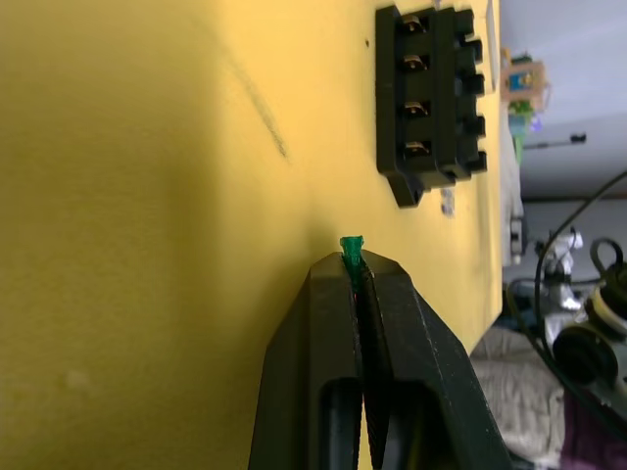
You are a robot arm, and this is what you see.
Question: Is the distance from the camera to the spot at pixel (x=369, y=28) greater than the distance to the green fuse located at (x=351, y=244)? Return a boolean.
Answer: true

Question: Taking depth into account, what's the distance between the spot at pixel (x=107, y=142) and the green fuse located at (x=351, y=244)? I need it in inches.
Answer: 2.2 in

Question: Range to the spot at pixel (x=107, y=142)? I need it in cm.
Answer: 6.1 cm

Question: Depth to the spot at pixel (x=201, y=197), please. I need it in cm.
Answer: 7.6 cm

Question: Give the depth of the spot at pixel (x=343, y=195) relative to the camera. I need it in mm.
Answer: 125 mm

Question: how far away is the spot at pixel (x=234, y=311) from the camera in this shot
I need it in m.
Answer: 0.082 m

